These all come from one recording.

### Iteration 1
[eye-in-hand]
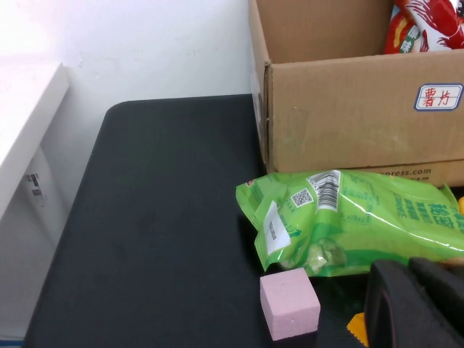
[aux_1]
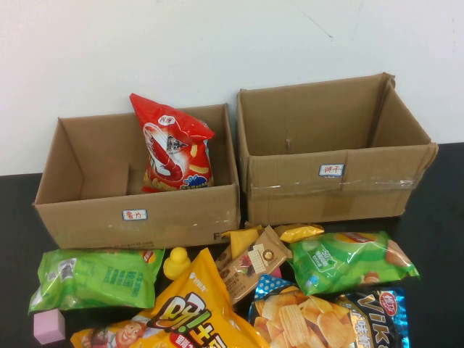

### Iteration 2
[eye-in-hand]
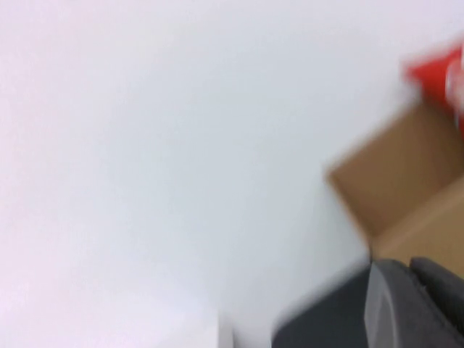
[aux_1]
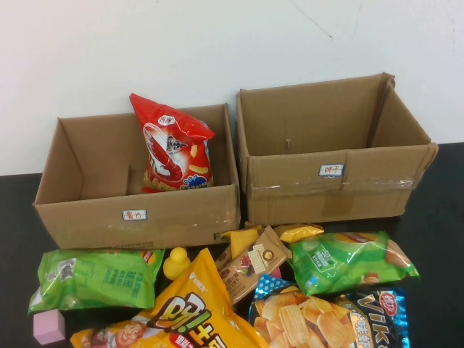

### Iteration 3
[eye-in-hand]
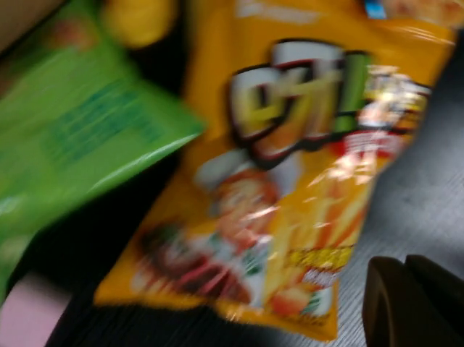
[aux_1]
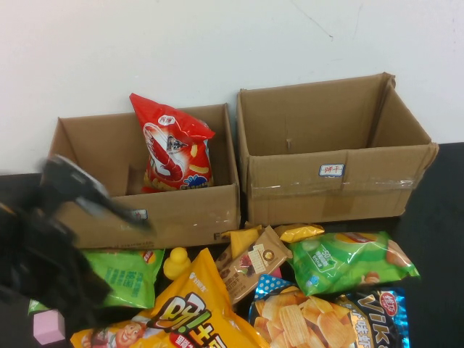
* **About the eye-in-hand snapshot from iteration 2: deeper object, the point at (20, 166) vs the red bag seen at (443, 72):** point at (20, 166)
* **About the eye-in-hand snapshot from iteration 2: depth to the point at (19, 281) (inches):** 25.9
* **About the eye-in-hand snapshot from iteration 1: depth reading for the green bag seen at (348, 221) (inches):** 13.3
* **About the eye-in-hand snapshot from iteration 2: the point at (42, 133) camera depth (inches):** 23.3
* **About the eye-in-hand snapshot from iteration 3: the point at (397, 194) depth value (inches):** 13.2
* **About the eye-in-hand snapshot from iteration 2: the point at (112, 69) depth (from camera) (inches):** 22.2
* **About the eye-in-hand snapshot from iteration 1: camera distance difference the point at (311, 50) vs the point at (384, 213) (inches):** 9.2
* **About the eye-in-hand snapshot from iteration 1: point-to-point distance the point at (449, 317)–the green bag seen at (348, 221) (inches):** 10.0
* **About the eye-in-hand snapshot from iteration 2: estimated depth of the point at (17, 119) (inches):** 23.1
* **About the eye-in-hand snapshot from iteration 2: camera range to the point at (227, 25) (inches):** 21.5
